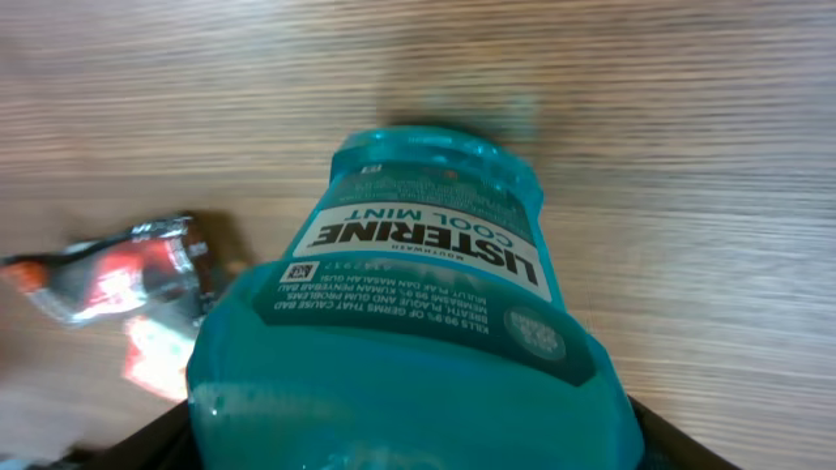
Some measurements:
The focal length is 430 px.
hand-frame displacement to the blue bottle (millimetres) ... left by 2, up by 30, back by 23
